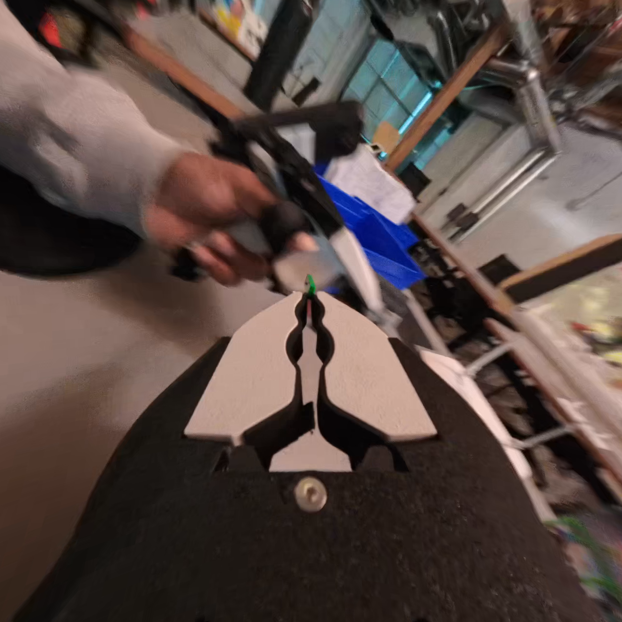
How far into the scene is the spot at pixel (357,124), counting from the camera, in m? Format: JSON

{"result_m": 0.21}

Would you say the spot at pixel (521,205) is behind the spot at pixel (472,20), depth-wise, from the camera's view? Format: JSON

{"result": true}

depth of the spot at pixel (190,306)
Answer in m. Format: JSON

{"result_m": 0.25}

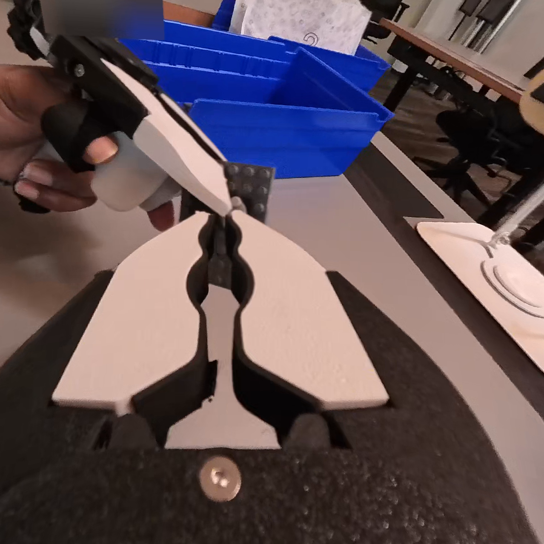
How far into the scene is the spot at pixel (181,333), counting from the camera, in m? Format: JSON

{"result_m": 0.08}

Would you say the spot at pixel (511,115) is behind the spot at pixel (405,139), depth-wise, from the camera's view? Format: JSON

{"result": false}

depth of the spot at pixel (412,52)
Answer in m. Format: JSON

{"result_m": 1.99}

